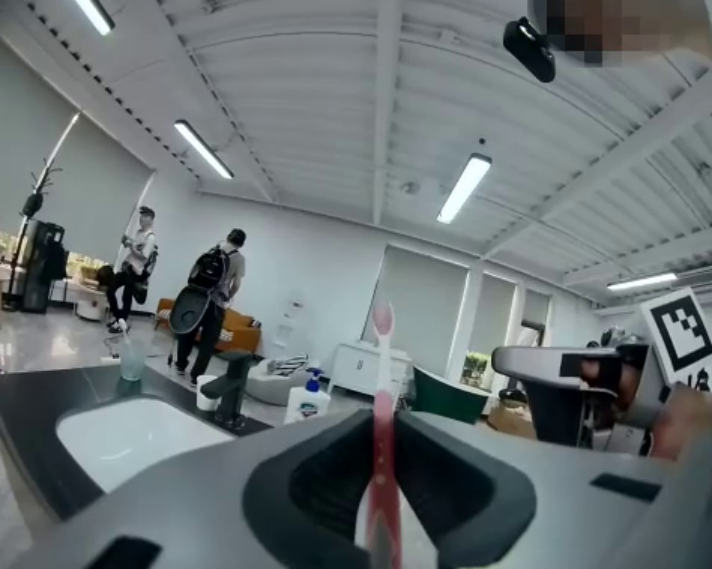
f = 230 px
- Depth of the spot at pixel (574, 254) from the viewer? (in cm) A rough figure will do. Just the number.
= 249
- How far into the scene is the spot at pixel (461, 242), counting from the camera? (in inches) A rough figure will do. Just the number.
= 138
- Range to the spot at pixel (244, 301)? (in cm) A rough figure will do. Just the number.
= 370
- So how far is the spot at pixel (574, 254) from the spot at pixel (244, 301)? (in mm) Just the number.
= 5336
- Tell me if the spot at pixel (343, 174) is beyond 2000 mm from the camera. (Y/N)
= Y
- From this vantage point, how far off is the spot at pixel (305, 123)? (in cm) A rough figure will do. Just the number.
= 216
